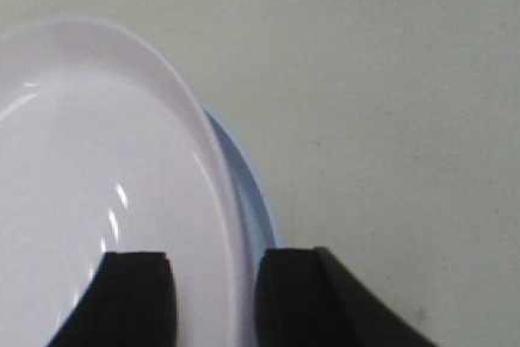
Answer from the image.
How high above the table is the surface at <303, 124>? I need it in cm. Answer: 0.0
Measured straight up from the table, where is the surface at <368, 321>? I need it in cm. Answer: 9.1
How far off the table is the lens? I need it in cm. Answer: 17.9
